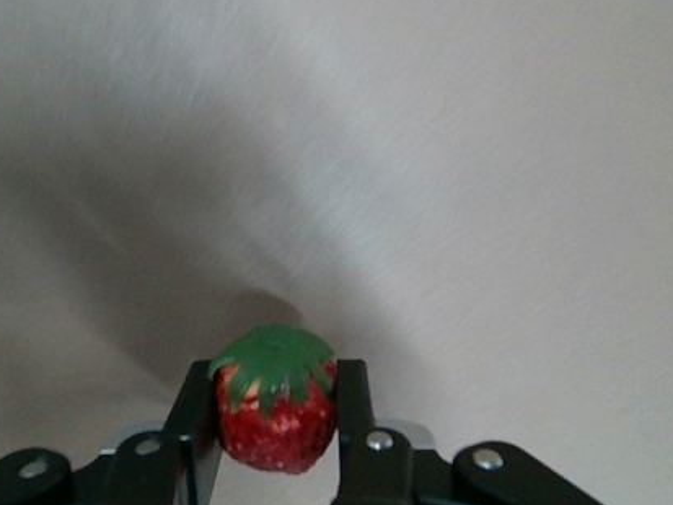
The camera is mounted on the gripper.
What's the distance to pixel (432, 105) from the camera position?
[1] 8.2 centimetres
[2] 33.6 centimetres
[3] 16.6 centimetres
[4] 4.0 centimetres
[3]

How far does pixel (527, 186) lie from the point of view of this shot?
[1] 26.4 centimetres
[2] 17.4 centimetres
[2]

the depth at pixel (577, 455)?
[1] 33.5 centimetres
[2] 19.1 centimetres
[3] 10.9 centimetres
[2]

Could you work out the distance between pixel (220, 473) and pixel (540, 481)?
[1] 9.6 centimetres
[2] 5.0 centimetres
[1]

